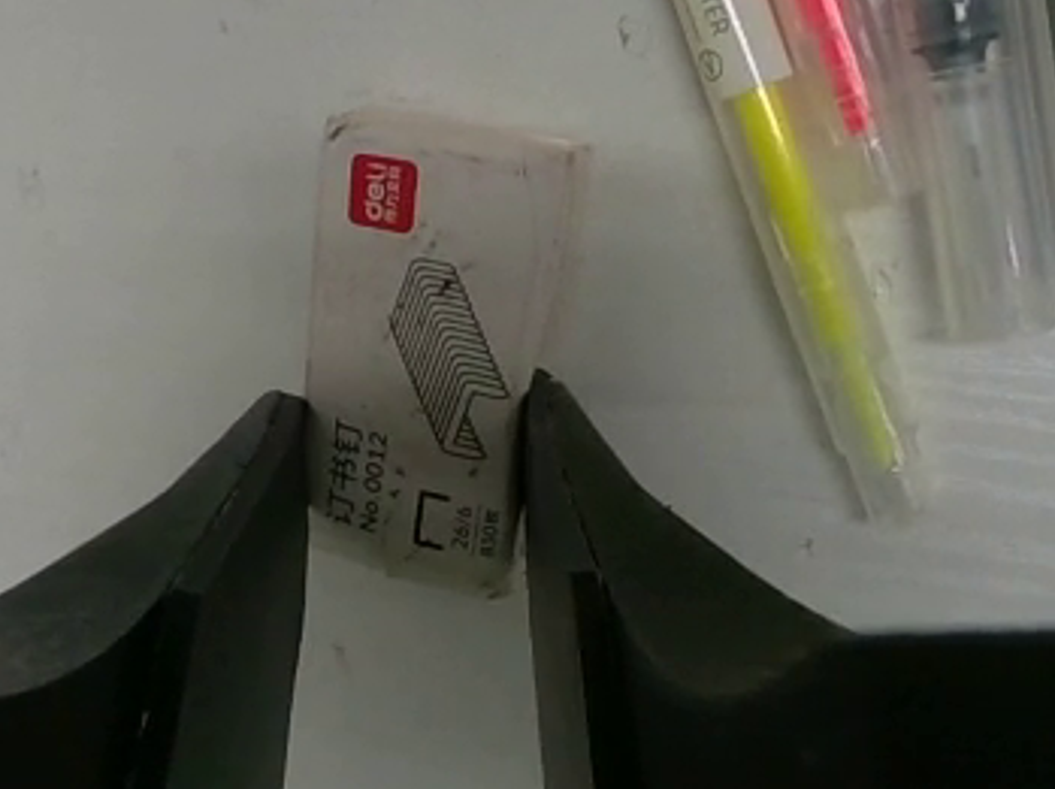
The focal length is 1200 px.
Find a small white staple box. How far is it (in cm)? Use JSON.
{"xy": [445, 219], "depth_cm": 13.6}
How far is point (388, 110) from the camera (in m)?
0.151
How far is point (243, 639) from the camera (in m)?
0.094
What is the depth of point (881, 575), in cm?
14.3
